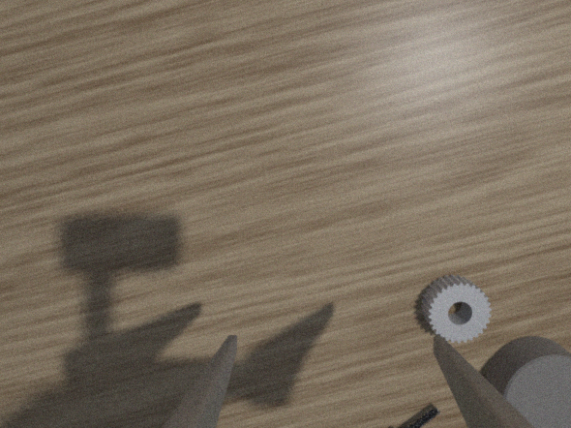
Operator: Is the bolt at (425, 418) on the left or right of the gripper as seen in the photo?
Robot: Right.
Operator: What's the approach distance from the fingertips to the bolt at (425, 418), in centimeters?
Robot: 8.3 centimeters.
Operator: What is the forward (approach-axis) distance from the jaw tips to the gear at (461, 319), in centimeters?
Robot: 8.4 centimeters.
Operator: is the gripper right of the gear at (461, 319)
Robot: Nope.
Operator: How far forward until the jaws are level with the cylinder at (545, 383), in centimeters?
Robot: 6.9 centimeters.
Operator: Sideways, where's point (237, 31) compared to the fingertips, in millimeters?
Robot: Left 48 millimeters.
